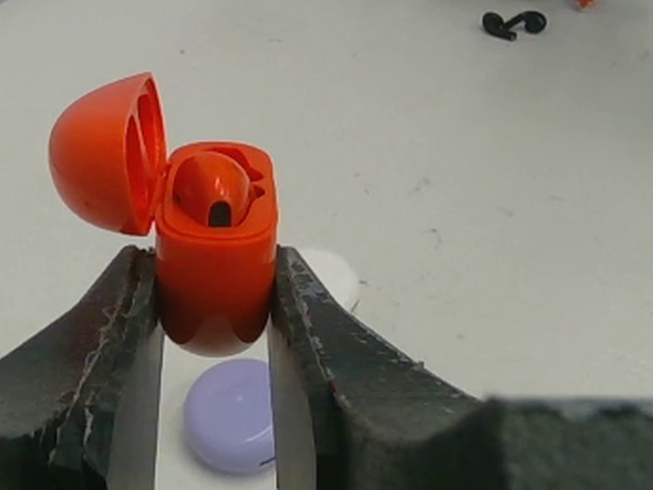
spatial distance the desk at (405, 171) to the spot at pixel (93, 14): 35.0 cm
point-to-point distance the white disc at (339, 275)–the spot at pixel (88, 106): 25.0 cm
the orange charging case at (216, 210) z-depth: 12.0 cm
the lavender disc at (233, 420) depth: 30.3 cm
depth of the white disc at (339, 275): 36.3 cm
